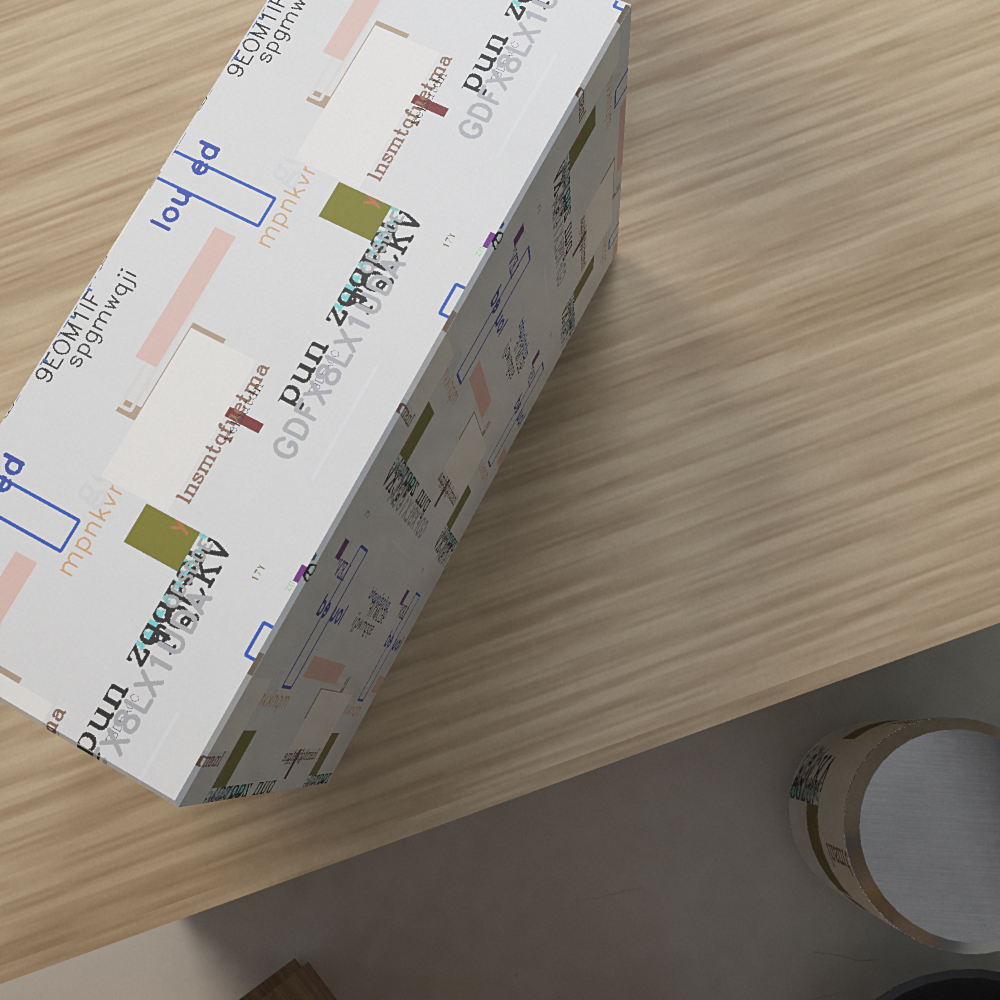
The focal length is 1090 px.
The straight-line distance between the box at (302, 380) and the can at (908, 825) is 10.6 inches.
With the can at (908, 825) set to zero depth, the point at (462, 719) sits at -3.3 inches.
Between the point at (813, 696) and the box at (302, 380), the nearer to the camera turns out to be the box at (302, 380).
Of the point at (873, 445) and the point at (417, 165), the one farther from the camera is the point at (873, 445).
